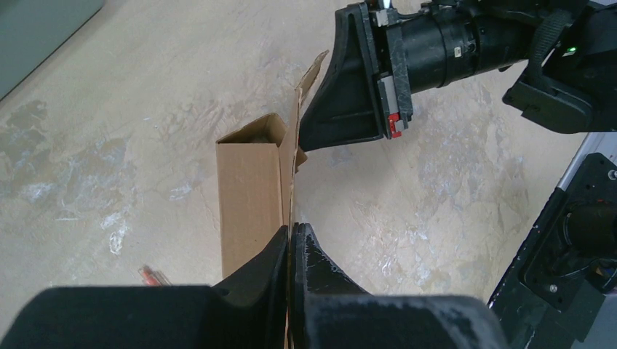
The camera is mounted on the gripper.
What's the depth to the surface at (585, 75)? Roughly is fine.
about 8in
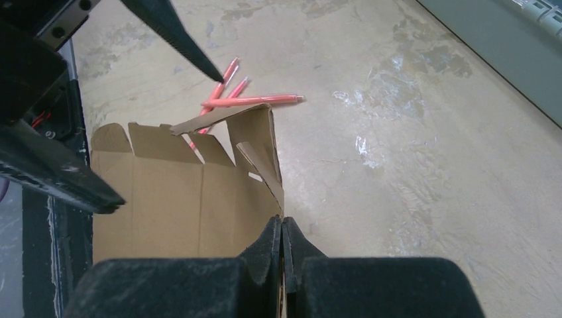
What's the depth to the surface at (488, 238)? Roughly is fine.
about 11in
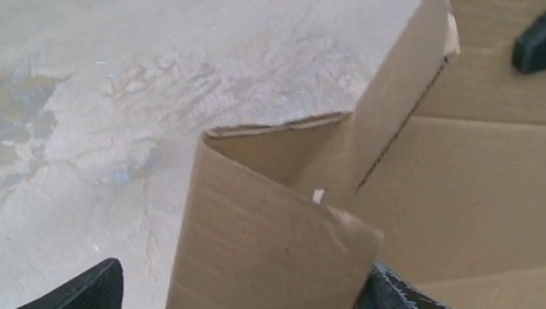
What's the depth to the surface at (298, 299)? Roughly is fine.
about 5in
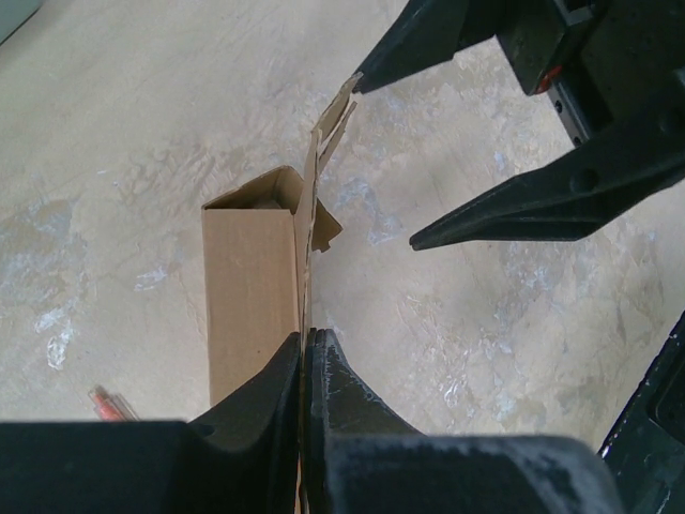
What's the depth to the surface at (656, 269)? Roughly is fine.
about 15in
